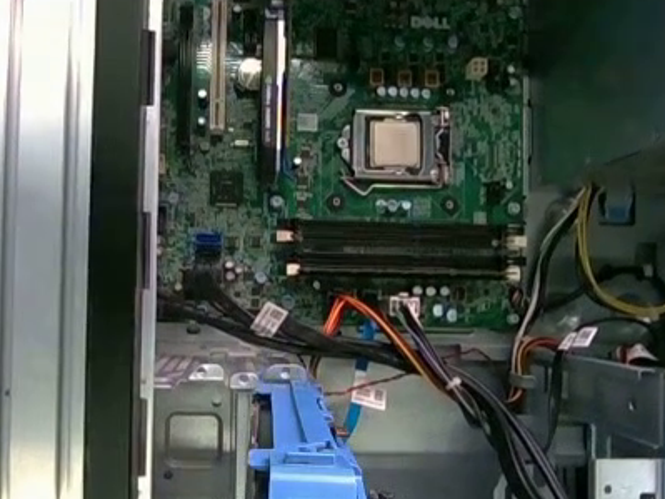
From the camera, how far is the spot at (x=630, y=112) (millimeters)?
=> 354 mm
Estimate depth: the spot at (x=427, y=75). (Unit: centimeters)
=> 44 cm
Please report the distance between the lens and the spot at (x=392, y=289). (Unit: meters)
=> 0.43 m
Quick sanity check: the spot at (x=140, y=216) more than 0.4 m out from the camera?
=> no
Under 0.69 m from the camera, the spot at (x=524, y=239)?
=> yes
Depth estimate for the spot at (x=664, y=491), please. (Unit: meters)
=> 0.30 m
